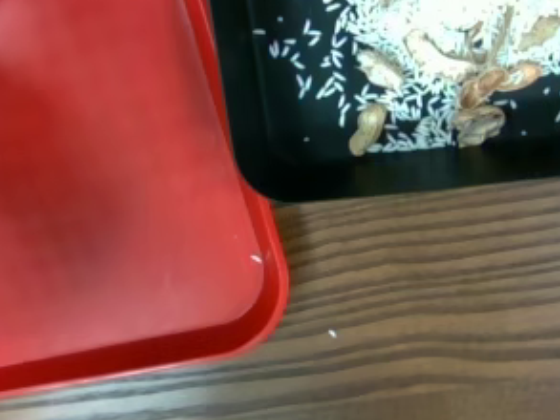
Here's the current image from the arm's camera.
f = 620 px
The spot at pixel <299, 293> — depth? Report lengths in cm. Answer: 33.0 centimetres
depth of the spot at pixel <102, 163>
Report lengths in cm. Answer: 32.3 centimetres
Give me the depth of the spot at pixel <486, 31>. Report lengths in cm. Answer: 27.4 centimetres
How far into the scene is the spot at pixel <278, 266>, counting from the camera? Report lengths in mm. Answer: 312 millimetres
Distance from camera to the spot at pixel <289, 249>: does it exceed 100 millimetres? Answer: yes
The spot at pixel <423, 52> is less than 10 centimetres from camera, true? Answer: no
